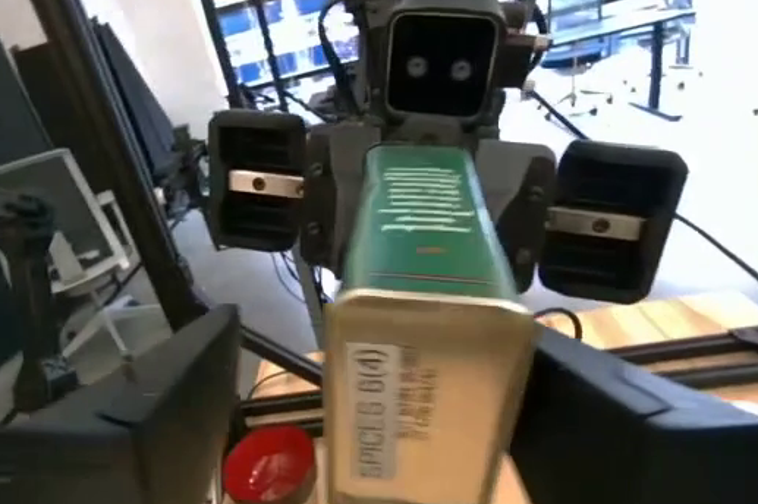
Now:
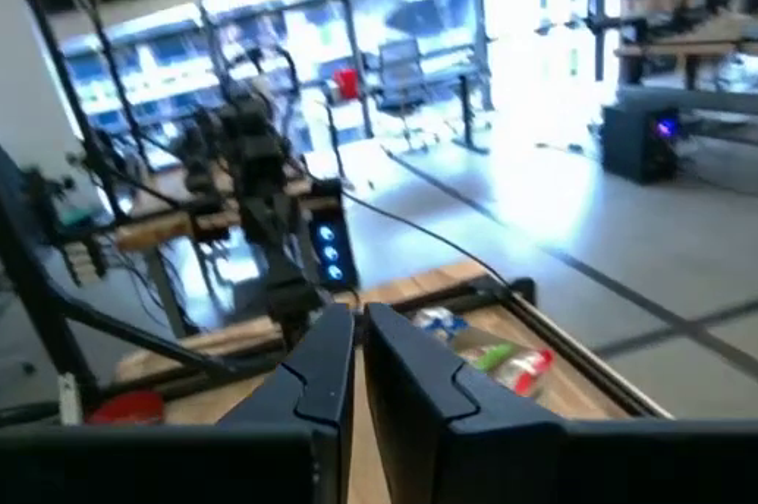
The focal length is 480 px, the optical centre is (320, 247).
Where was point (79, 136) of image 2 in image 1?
[225, 93]
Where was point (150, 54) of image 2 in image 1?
[294, 7]
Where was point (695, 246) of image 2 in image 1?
out of view
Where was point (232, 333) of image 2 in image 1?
hidden
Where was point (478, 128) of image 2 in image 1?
[668, 89]
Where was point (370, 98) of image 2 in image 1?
hidden
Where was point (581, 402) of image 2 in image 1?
out of view
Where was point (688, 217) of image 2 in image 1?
out of view
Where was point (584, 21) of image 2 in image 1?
out of view
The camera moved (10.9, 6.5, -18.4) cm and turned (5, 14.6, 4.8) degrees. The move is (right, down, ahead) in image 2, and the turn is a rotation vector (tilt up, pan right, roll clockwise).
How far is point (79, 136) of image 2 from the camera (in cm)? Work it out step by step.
Match in image 1: (225, 93)
Lens distortion: small
Without the rotation = (225, 93) rotated by (-5, -14.6, -4.8) degrees = (80, 141)
Parallax in y = 141 - 136 = 5 px, too small to triangulate
Estimated depth ≈ 180.4 cm
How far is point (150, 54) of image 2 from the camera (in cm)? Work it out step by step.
Match in image 1: (294, 7)
Lens distortion: small
Without the rotation = (294, 7) rotated by (-5, -14.6, -4.8) degrees = (151, 55)
Parallax in x = 151 - 150 = 1 px, too small to triangulate
Estimated depth ≈ 443.6 cm
